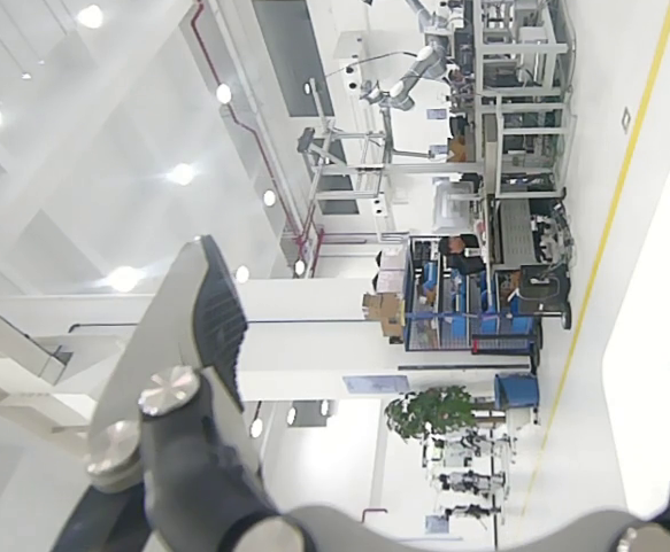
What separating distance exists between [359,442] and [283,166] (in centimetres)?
476.3

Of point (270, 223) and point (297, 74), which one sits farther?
point (270, 223)

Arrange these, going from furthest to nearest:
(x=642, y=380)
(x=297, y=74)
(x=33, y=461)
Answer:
(x=297, y=74)
(x=33, y=461)
(x=642, y=380)

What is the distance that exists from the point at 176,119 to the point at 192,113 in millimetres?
313

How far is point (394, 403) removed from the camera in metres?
6.809

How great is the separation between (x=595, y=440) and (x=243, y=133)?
7217 millimetres

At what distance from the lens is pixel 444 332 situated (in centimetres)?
609.3

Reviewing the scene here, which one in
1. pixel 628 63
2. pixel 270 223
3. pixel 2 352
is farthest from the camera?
pixel 270 223

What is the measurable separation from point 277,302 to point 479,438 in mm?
3289

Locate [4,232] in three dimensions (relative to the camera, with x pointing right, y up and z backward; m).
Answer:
(-3.223, 0.543, -6.276)

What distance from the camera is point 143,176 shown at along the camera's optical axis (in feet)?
25.313

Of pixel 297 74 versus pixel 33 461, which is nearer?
pixel 33 461

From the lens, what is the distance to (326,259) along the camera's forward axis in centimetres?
920.7

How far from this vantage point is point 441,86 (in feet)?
16.127

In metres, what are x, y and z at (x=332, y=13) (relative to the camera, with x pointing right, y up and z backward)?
(-0.019, 4.140, -7.769)

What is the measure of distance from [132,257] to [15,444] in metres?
2.374

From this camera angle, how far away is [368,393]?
6.940 m

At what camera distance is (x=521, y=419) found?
636.4cm

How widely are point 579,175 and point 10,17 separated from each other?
5.881 m

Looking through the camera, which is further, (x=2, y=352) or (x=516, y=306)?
(x=2, y=352)

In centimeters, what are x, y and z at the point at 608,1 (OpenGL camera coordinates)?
(175.1, 178.3, -279.1)

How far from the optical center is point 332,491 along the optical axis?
28.916 feet

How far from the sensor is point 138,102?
7503 millimetres
